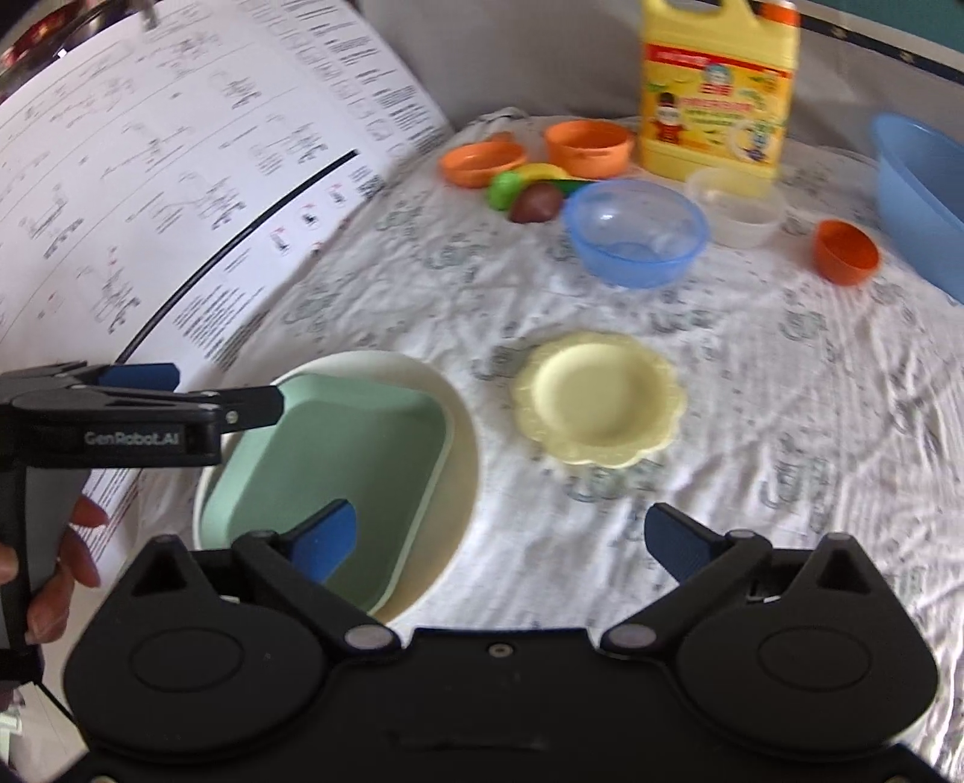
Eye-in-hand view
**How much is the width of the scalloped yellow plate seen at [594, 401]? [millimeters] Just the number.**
103

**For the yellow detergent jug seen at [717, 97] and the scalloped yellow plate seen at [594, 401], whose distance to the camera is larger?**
yellow detergent jug

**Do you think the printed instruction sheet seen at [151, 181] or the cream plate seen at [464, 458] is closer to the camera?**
cream plate

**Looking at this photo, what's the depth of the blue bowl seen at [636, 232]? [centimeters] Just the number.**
34.3

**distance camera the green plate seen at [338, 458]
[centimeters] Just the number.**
25.4

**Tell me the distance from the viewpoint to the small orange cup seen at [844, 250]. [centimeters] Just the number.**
29.1

